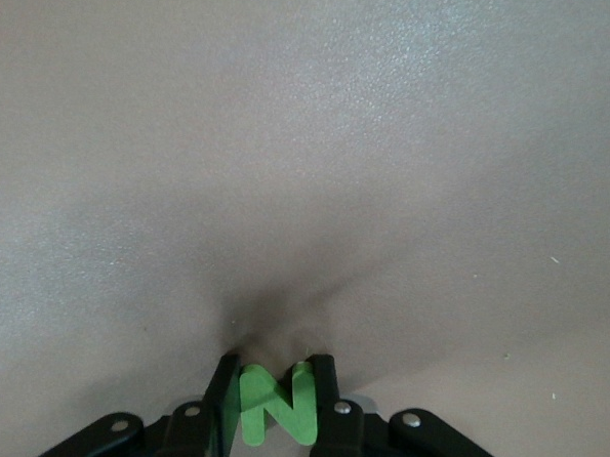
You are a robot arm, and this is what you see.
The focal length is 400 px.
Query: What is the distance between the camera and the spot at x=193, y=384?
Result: 6.2 in, roughly.
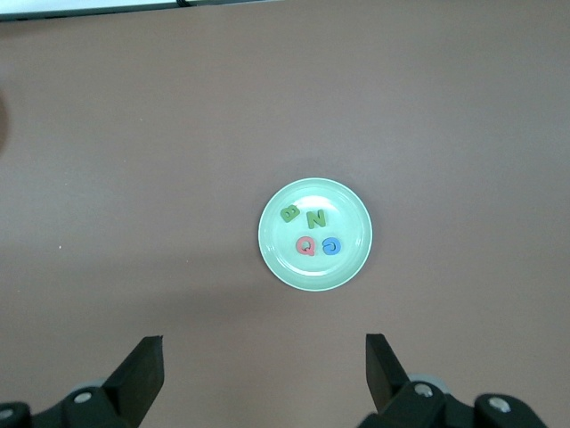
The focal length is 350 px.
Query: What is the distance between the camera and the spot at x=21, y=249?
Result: 25.1 in, roughly.
